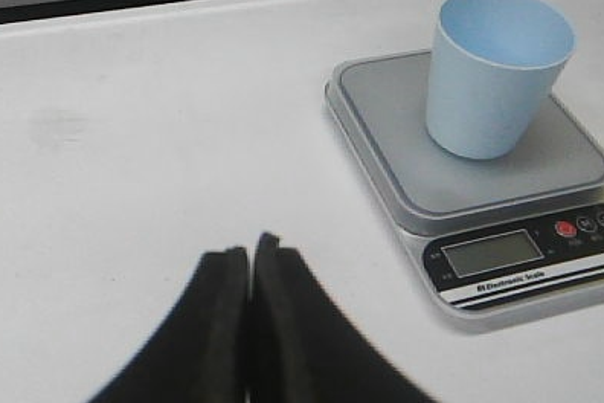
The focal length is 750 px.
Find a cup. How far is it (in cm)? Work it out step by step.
Pixel: (502, 43)
Opposite edges: (434, 41), (541, 102)
Size in pixels = √((541 - 434)² + (102 - 41)²) = 123 px
Actual size ≈ 6.8 cm
Depth = focal length · actual size / size in pixels = 750 · 6.8 / 123 = 41.5 cm
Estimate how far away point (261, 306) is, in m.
0.11
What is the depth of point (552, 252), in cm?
42.9
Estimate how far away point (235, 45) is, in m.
0.60
